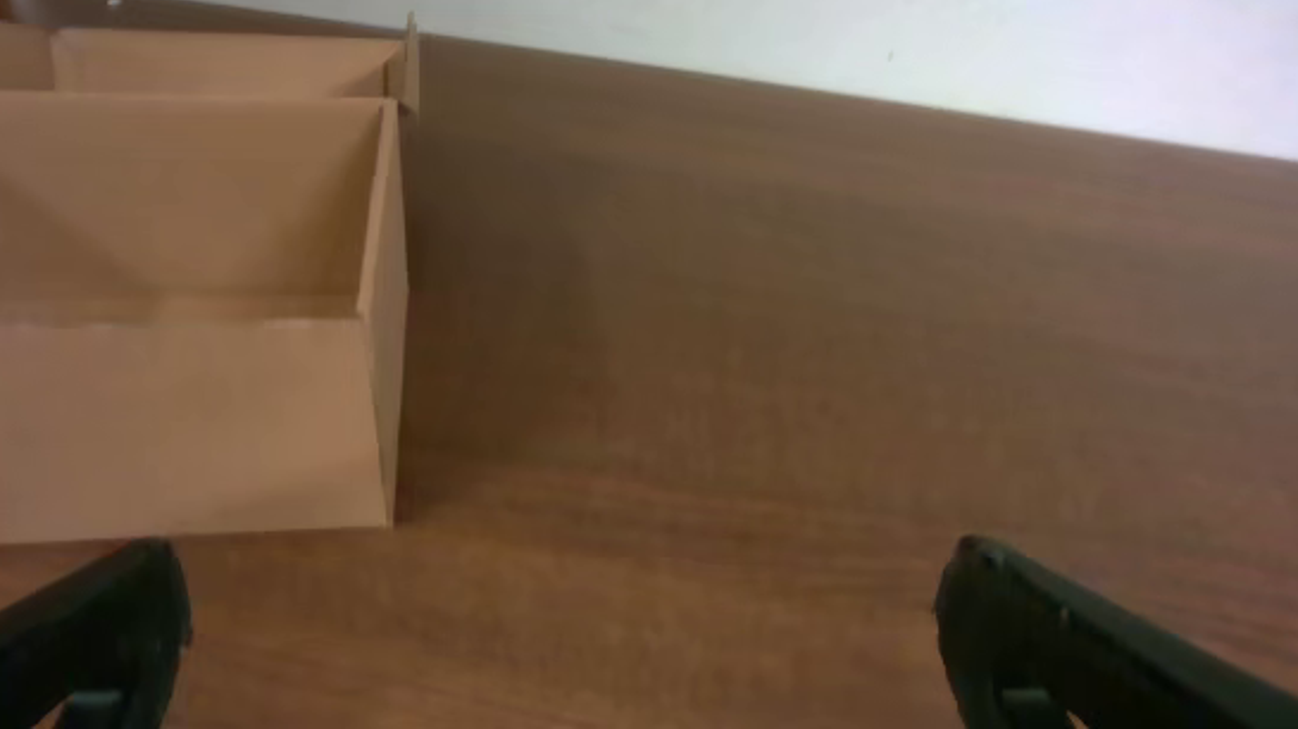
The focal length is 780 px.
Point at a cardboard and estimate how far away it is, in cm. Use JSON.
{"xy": [105, 263], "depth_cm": 34.3}
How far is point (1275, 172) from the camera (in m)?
0.550
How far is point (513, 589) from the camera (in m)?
0.262
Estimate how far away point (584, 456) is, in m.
0.308
